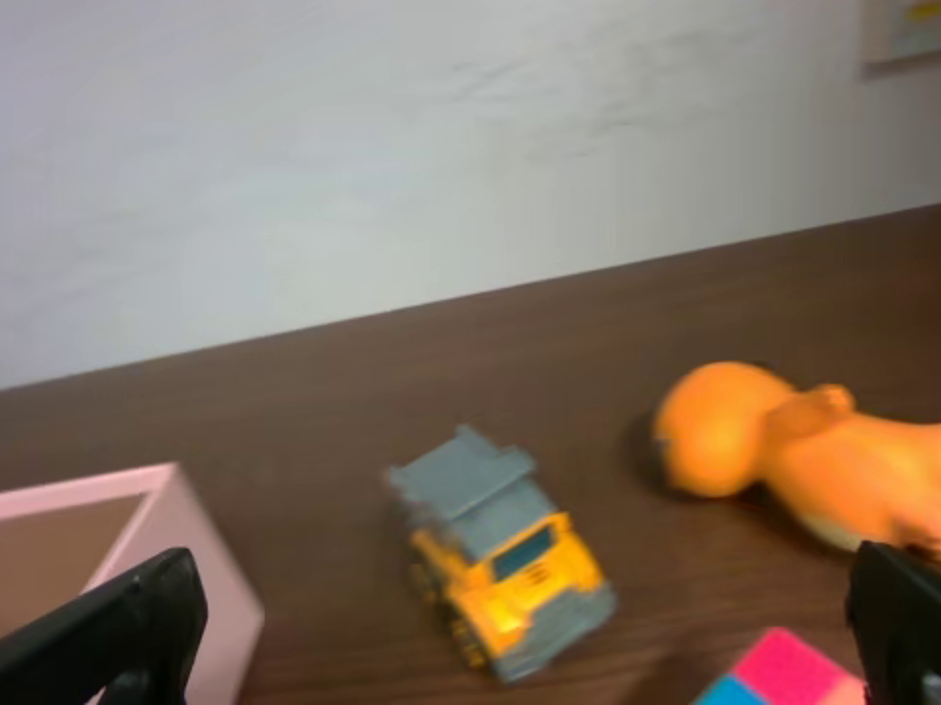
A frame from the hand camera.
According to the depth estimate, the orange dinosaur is 0.254 m from the camera.
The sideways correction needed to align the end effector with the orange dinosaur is 0.144 m to the right.
